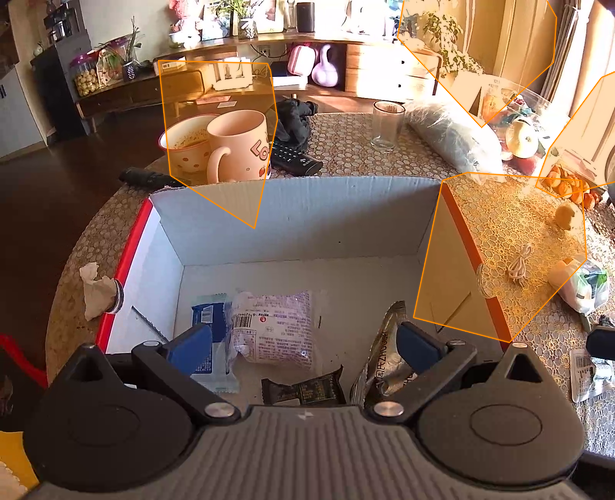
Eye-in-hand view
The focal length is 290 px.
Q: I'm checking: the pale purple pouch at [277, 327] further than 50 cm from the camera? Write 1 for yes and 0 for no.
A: 0
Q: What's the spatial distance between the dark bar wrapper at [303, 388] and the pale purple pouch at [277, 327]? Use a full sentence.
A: A straight line from the dark bar wrapper at [303, 388] to the pale purple pouch at [277, 327] would be 5.4 cm long.
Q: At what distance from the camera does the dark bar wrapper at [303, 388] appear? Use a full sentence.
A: The dark bar wrapper at [303, 388] sits 21.0 cm from the camera.
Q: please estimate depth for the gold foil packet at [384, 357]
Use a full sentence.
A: The depth of the gold foil packet at [384, 357] is 20.3 cm.
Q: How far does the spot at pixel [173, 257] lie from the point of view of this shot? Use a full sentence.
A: The distance from the camera to the spot at pixel [173, 257] comes out to 29.2 cm.
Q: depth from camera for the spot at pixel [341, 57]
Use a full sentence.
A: The distance from the camera to the spot at pixel [341, 57] is 132.0 cm.
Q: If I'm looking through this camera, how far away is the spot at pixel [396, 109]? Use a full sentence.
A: The spot at pixel [396, 109] appears at a camera distance of 42.7 cm.
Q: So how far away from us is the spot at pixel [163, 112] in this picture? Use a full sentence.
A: The depth of the spot at pixel [163, 112] is 177.7 cm.
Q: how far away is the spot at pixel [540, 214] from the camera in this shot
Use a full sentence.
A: From where the picture was taken, the spot at pixel [540, 214] is about 37.9 cm away.
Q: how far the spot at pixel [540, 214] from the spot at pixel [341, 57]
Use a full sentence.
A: The spot at pixel [540, 214] and the spot at pixel [341, 57] are 141.6 cm apart.
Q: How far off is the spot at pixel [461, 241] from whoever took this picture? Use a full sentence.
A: In camera coordinates, the spot at pixel [461, 241] has a depth of 21.0 cm.
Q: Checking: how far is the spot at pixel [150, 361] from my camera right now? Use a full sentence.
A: The spot at pixel [150, 361] has a depth from the camera of 8.1 cm.
